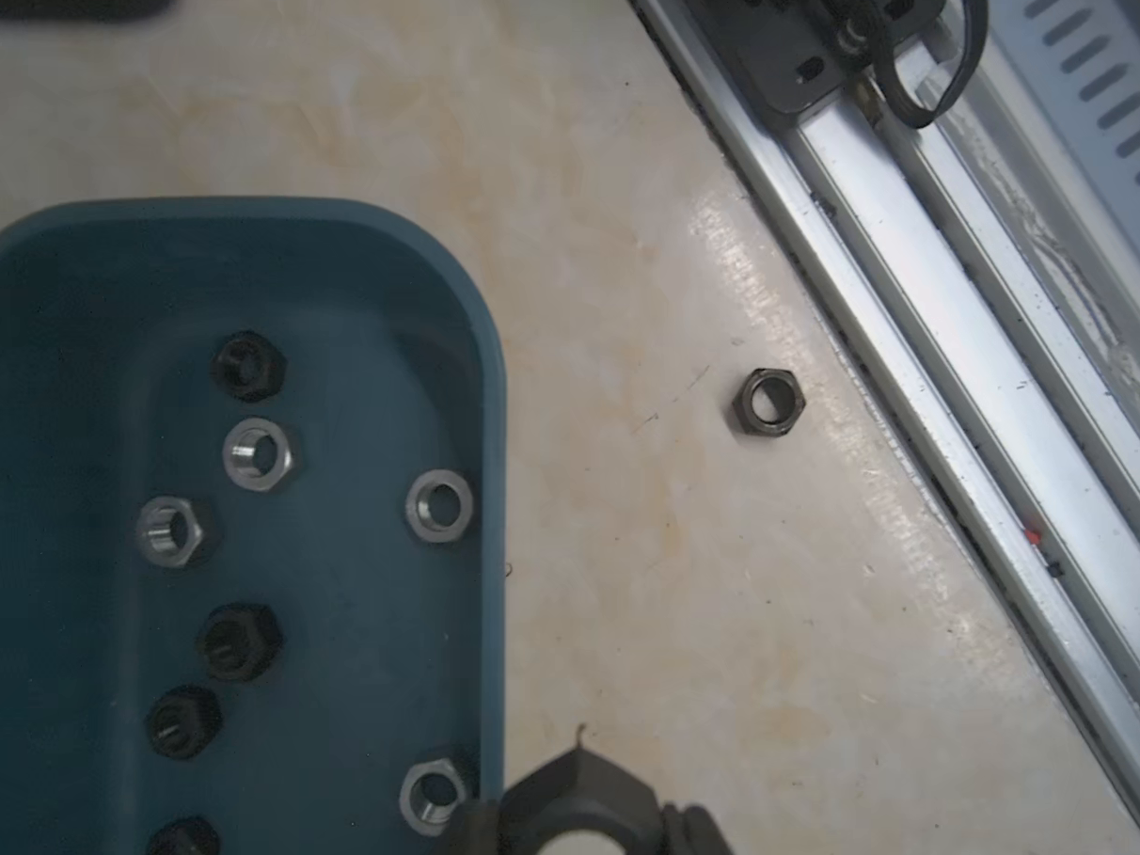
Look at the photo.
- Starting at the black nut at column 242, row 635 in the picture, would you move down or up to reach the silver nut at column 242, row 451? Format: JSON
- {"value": "up"}
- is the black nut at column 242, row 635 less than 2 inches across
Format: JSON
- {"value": true}
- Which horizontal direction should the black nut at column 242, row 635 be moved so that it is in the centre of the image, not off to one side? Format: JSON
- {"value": "right"}
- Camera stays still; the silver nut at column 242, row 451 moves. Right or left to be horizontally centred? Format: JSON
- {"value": "right"}
